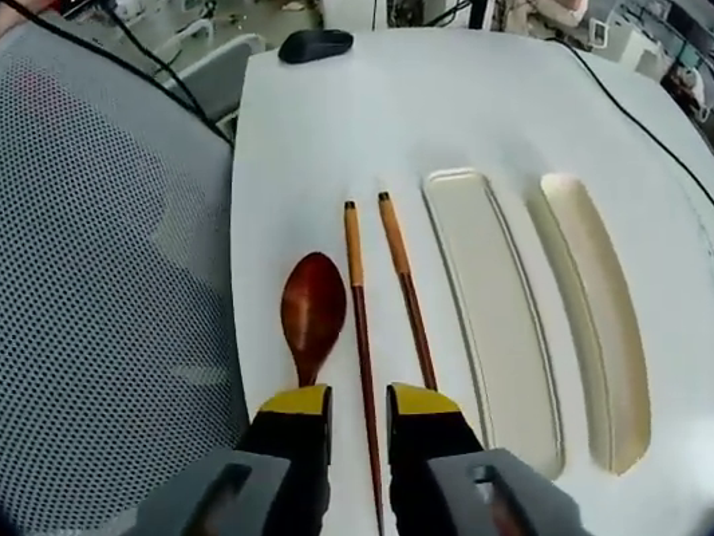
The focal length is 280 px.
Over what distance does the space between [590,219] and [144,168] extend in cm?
33.8

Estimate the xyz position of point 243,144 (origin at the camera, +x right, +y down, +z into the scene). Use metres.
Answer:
(-0.110, -0.119, 0.240)

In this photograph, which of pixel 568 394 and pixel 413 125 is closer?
pixel 568 394

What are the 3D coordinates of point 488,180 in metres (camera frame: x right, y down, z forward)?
(0.104, -0.069, 0.199)

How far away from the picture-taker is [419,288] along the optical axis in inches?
6.94

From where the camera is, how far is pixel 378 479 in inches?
5.26

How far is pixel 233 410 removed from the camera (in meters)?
0.17

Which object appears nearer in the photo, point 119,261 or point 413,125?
point 119,261

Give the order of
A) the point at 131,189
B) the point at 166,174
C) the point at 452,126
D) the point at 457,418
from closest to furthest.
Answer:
the point at 457,418 → the point at 131,189 → the point at 166,174 → the point at 452,126

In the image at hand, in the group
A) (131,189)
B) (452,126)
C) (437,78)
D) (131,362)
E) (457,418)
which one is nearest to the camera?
(457,418)

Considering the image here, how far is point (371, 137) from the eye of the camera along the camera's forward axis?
0.746ft

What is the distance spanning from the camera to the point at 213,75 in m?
0.53

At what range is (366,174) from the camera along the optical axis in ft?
0.69

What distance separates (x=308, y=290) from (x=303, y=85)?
0.806ft

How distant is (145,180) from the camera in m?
0.15

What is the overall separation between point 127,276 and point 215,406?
0.10 m

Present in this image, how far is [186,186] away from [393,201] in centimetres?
16.1

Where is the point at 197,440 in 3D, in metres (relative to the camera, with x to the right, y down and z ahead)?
(-0.100, 0.110, 0.134)

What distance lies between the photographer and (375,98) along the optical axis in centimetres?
24.9

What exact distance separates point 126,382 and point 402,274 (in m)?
0.18

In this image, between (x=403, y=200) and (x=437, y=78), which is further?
(x=437, y=78)

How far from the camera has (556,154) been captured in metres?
0.21

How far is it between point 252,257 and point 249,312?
0.132 ft
